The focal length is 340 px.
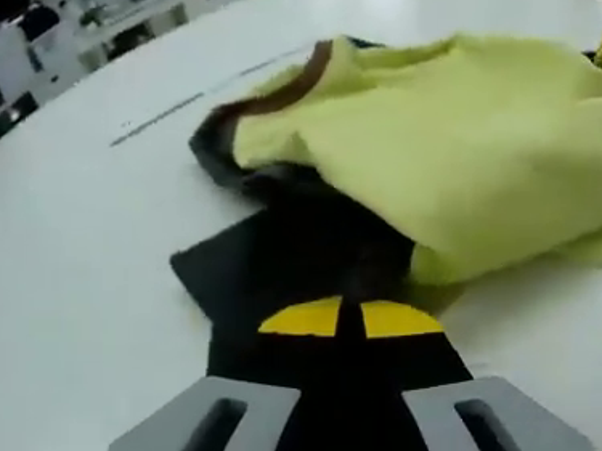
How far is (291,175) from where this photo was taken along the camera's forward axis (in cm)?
17.7

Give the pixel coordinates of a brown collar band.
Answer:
[317, 68]

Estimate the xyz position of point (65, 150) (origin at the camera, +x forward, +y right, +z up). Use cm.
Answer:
(38.9, -33.7, 8.3)

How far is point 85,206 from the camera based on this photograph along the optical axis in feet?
0.880

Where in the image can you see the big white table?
[61, 275]

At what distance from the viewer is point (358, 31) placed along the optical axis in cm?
37.4

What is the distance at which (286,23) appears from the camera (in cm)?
48.1

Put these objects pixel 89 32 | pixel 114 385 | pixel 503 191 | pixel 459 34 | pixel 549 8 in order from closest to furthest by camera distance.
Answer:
pixel 503 191
pixel 114 385
pixel 459 34
pixel 549 8
pixel 89 32

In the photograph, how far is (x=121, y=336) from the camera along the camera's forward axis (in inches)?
6.57

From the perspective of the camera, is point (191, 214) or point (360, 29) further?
point (360, 29)

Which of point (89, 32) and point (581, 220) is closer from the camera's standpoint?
point (581, 220)

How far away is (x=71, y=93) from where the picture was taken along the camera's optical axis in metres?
0.646

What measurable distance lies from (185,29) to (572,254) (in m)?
0.857

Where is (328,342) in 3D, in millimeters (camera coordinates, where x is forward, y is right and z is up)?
(88, 6, -32)

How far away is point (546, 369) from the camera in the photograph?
0.098 m

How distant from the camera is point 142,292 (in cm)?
18.5

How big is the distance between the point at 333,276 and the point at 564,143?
10.7 cm

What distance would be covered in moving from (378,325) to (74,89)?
0.899 metres

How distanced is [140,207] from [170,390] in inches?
5.79
